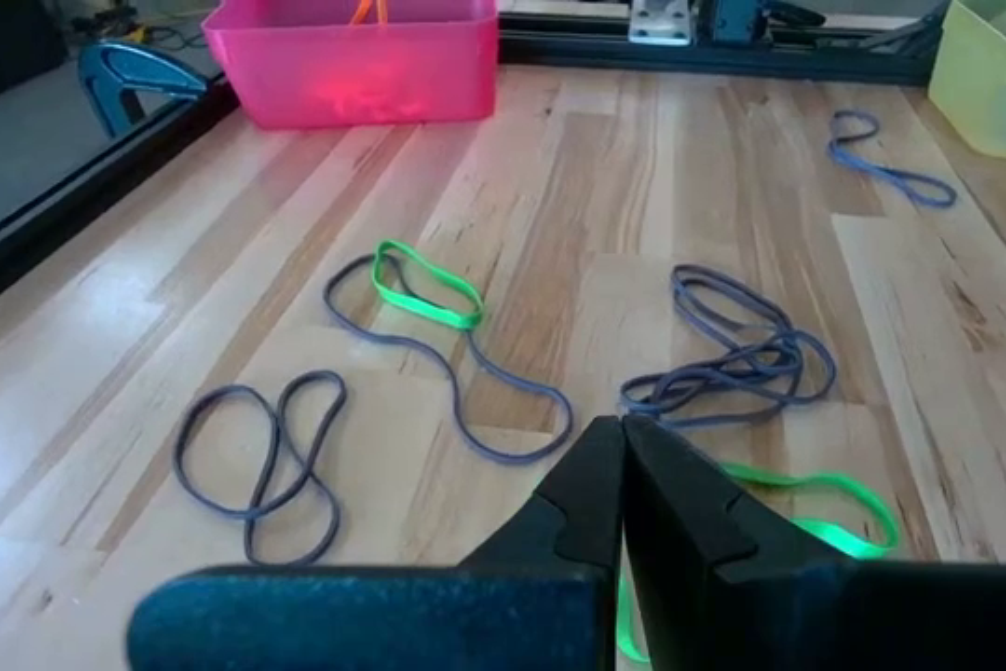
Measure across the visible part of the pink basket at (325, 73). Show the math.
Real size ≈ 17.2 cm
Edges: (220, 64), (496, 64)
Size in pixels = 496 - 220 = 276 px
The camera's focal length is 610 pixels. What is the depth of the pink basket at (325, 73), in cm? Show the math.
Depth = focal length × real size / size in pixels = 610 × 17.2 / 276 = 38.0 cm
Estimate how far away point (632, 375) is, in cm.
25.0
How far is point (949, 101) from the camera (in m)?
0.43
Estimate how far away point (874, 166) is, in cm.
37.7
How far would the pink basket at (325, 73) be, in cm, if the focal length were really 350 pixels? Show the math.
Depth = focal length × real size / size in pixels = 350 × 17.2 / 276 = 21.8 cm
